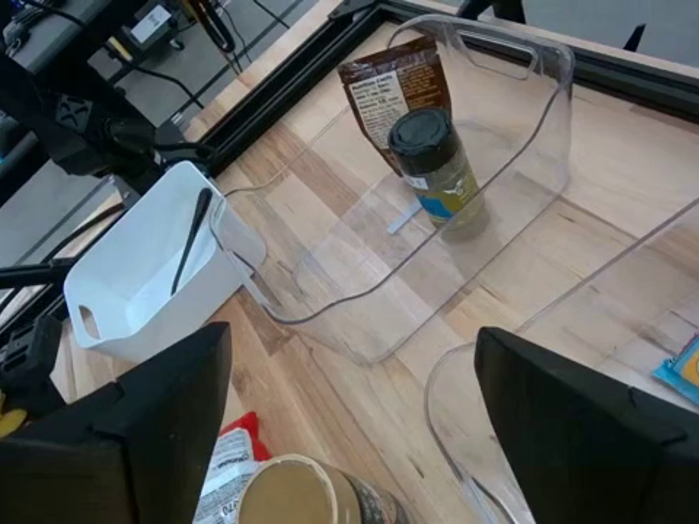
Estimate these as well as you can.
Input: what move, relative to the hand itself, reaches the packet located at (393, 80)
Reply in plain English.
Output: 53 mm to the right, 60 mm up and 295 mm forward, relative to the hand.
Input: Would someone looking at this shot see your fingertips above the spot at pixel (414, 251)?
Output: No.
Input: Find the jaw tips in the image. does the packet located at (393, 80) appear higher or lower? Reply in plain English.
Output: The packet located at (393, 80) is higher in the image.
